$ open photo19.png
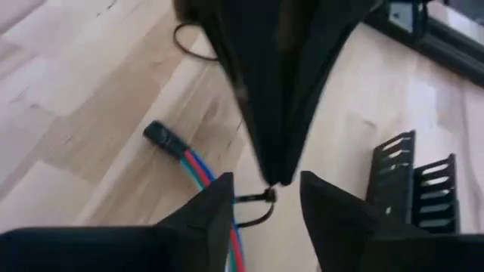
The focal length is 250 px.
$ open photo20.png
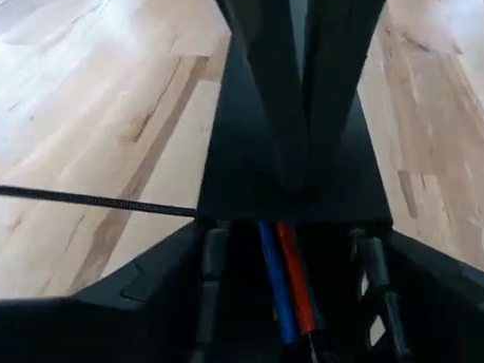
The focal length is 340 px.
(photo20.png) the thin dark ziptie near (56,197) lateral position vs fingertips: left by 105 mm
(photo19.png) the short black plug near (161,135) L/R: left
